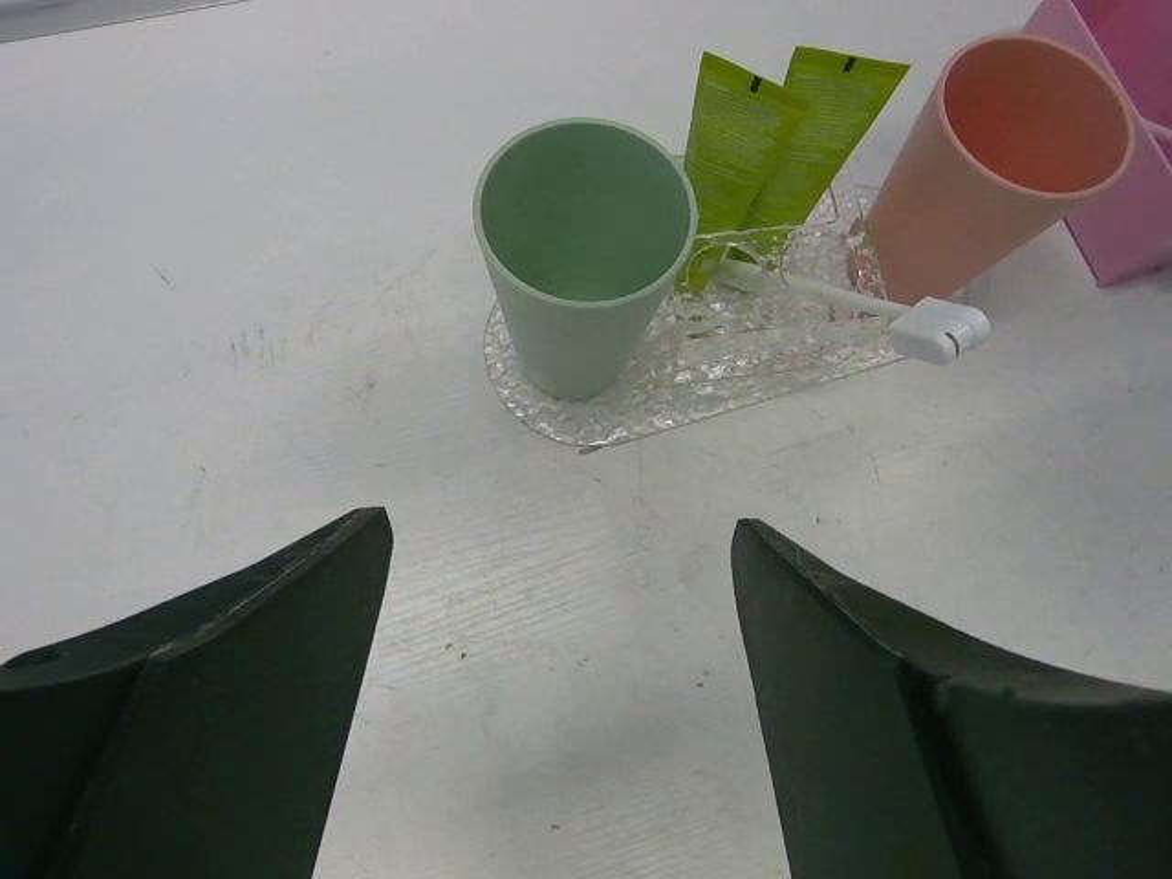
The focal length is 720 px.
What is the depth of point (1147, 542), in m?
0.392
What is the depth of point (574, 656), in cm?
35.7
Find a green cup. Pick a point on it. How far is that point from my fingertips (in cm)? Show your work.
Where the fingertips would meet: pixel (558, 530), depth ~ 14.9 cm
Green cup: pixel (583, 202), depth ~ 32.9 cm
Ahead = object depth - fingertip depth = 32.9 - 14.9 = 18.0 cm
Right of the fingertips ~ 0.5 cm
Down from the fingertips ~ -12.9 cm
Straight-line distance = sqrt(ahead**2 + right**2 + down**2) = sqrt(18.0**2 + 0.5**2 + (-12.9)**2) = 22.2 cm
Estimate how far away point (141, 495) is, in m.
0.366
